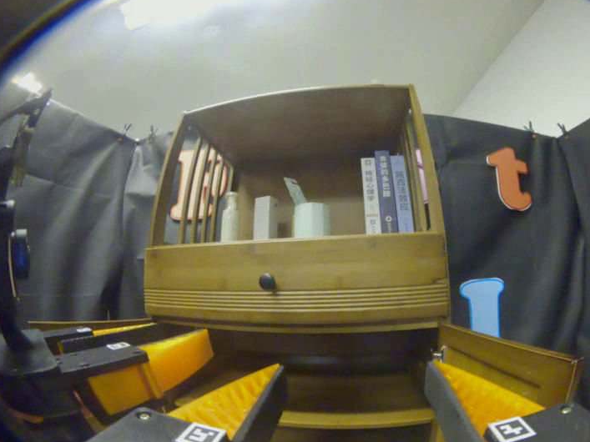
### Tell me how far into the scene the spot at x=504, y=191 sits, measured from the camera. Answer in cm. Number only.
68.4

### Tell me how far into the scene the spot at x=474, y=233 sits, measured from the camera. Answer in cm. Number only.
68.1

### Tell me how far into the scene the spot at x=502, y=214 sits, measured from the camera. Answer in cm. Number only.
67.0

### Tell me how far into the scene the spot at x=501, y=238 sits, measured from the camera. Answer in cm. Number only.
65.9

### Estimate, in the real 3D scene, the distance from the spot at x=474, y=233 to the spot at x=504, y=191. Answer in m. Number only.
0.215

